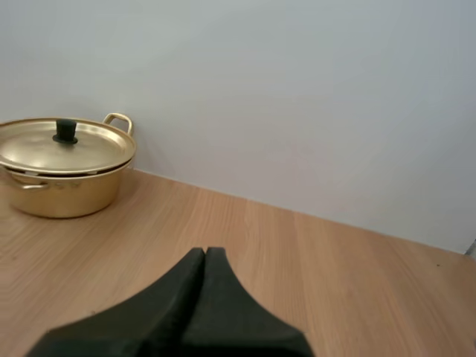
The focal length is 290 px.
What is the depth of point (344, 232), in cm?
48.2
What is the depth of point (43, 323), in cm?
23.5
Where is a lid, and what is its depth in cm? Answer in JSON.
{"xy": [40, 145], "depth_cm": 33.6}
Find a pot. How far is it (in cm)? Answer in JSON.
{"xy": [63, 165], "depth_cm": 31.1}
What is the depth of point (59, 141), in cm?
34.9
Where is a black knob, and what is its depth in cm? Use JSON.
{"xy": [65, 126], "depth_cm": 34.5}
